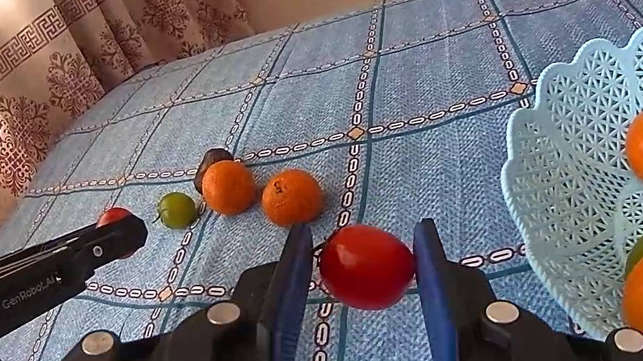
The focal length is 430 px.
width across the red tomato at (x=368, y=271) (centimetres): 3
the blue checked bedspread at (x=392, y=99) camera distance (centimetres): 35
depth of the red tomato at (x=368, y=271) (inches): 5
